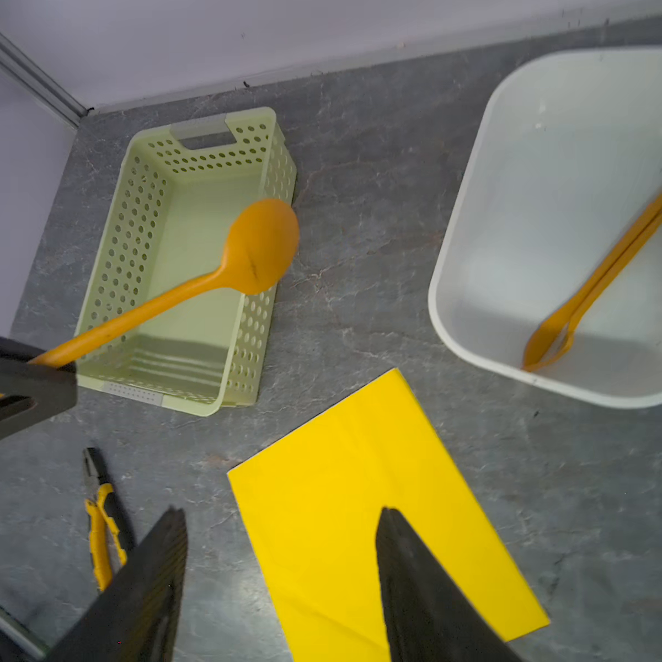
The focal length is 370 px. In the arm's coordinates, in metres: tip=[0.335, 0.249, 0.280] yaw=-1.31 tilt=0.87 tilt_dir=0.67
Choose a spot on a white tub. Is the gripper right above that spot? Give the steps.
White tub: pixel (456, 229)
Where the gripper would land: (406, 471)
Offset right in the image ≈ 0.064 m
Offset up in the image ≈ 0.173 m
Image right, in the arm's axes = (cos(yaw), sin(yaw)) = (cos(-1.31), sin(-1.31)) = (0.258, -0.966)
Image up, in the arm's axes = (-sin(yaw), cos(yaw)) = (0.966, 0.258)
Move = offset right × image right + offset up × image up = 0.064 × (0.258, -0.966) + 0.173 × (0.966, 0.258) = (0.184, -0.017) m
New position = tip + move = (0.335, 0.249) + (0.184, -0.017) = (0.519, 0.232) m
Distance to move = √(0.184² + (-0.017)²) = 0.185 m
Lined up (within 0.02 m)? 0.185 ≥ 0.02, so no
